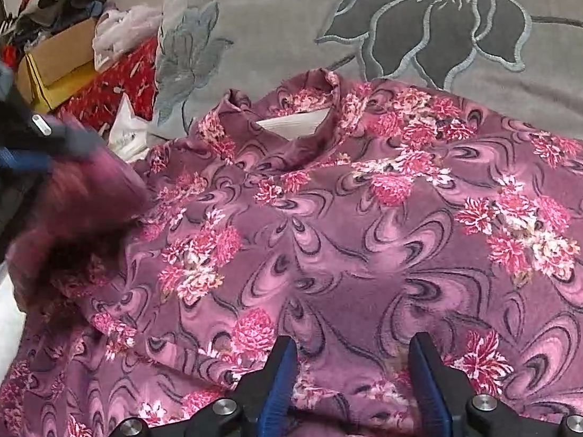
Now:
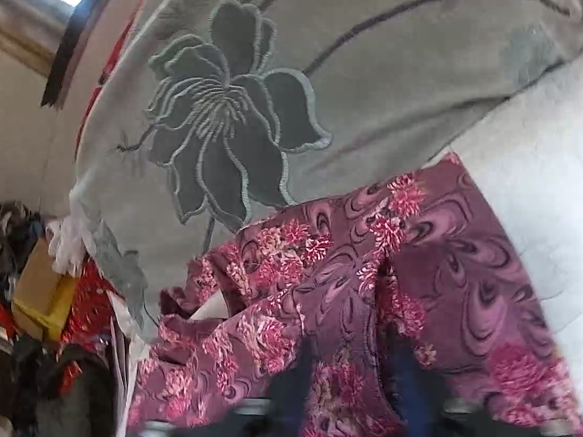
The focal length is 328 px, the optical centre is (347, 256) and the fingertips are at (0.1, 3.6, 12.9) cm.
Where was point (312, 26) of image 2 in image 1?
out of view
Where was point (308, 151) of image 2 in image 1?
[496, 63]
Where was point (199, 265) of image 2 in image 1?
[313, 79]
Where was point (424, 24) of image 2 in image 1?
out of view
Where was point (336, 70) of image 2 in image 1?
[557, 35]
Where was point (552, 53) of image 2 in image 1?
out of view
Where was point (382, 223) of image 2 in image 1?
[544, 143]
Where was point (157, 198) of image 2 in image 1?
[310, 6]
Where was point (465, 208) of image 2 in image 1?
out of view
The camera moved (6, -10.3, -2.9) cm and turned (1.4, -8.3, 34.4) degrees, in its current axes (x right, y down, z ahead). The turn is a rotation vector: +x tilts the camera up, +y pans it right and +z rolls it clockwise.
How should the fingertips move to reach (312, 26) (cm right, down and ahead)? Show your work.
Match in image 1: out of view, so can't triangulate
Depth ≈ 15.9 cm
Right of the camera ≈ -2.1 cm
Down from the camera ≈ -13.6 cm
From the fingertips = (right, down, depth) − fingertips = (-2.1, -13.6, 15.9) − (0.1, 3.6, 12.9) = (-2.2, -17.2, 3.0) cm
Between the fingers? no
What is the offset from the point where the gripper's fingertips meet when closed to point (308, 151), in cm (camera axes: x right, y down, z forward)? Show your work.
Match in image 1: (496, 63)
Lens distortion: too large to triangulate
Depth ≈ 20.4 cm
Right of the camera ≈ -2.6 cm
Down from the camera ≈ -6.8 cm
From the fingertips = (right, down, depth) − fingertips = (-2.6, -6.8, 20.4) − (0.1, 3.6, 12.9) = (-2.7, -10.4, 7.5) cm
Between the fingers? no
